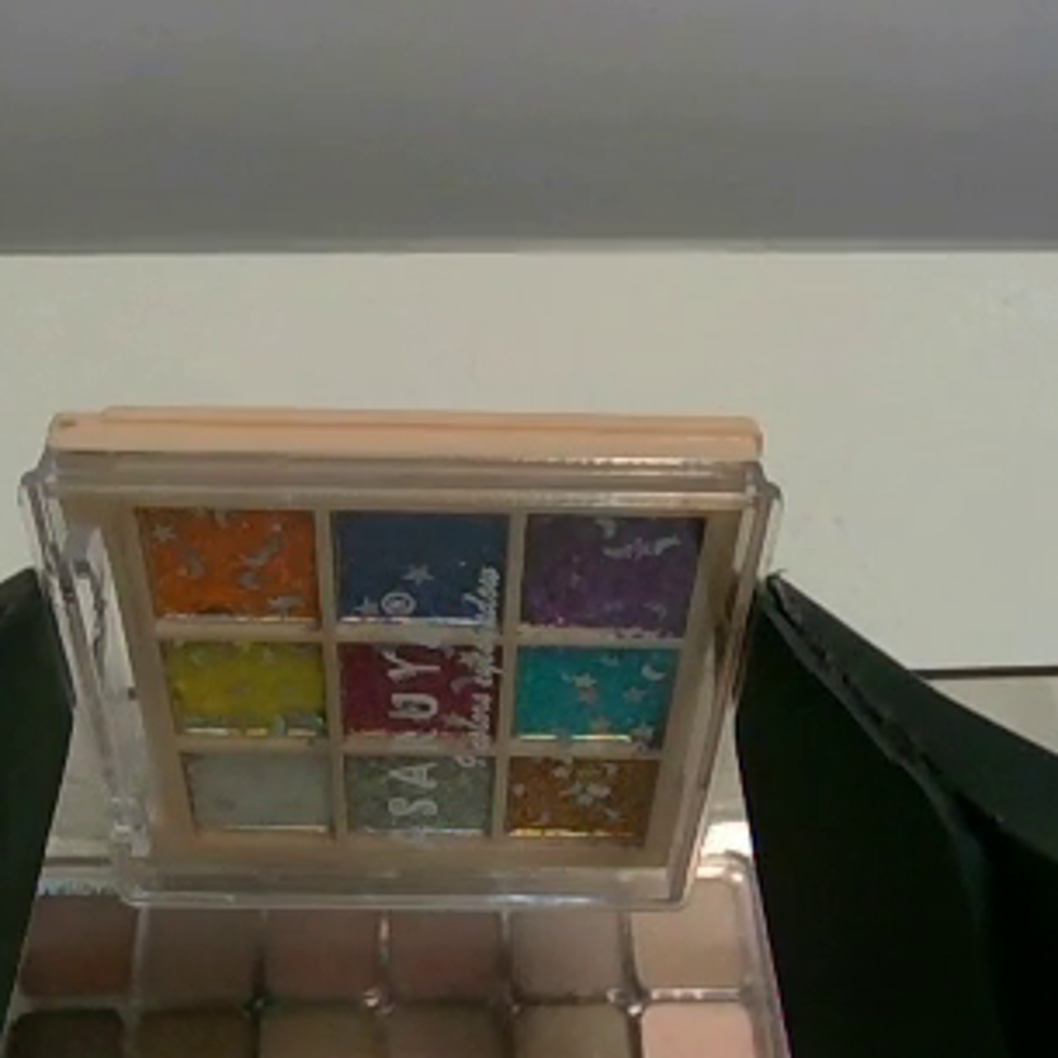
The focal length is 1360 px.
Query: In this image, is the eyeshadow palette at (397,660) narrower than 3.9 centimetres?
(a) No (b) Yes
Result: (a)
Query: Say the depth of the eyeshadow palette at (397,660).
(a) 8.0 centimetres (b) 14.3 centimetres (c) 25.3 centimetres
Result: (b)
